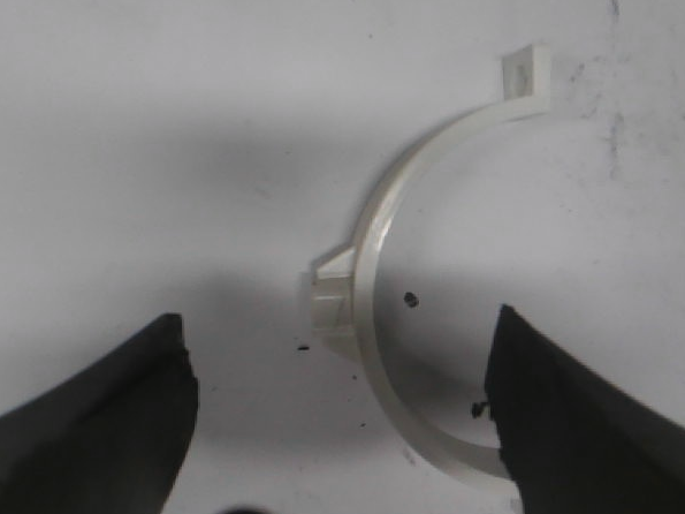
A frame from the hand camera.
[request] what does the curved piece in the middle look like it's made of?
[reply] it looks like pale, off-white plastic.
[request] Guess how far the spot at (330, 297) is from the lens. Answer in meters.
[reply] 0.169 m
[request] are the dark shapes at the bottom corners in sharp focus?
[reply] no, they're blurry and out of focus.
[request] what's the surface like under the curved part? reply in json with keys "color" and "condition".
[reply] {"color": "light grey or white", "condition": "marked with dark specks and smudges"}
